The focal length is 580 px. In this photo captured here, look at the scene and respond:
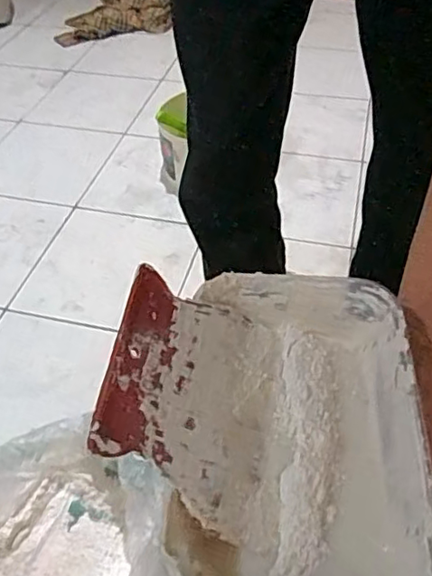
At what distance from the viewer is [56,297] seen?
1.062 m

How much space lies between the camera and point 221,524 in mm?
279

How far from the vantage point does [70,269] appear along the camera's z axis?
1.117m

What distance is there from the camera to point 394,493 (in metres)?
0.293

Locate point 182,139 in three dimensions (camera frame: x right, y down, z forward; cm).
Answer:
(-7.1, -30.8, 119.0)

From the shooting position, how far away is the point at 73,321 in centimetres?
103.0

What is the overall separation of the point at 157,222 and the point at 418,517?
0.966 m

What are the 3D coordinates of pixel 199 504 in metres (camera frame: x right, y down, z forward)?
(-0.007, 0.096, 0.274)

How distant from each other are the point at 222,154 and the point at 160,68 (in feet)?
3.823

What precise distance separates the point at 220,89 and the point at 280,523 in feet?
1.454

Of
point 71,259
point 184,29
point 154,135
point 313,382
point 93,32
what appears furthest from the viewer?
point 93,32

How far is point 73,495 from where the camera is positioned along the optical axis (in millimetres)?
569

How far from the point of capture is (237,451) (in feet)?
0.991

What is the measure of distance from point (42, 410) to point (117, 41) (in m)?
1.283

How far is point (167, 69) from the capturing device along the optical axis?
1635 mm

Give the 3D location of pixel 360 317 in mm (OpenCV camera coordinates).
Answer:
(86, 17, 354)

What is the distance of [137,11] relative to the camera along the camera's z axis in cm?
179.9

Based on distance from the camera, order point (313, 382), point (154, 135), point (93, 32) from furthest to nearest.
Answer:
point (93, 32)
point (154, 135)
point (313, 382)

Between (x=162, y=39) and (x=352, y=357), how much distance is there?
158.1 centimetres

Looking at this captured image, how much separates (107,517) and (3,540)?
0.291ft

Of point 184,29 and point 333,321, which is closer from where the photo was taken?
point 333,321

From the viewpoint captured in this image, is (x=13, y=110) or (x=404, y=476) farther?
(x=13, y=110)

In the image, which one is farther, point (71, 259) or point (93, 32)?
point (93, 32)
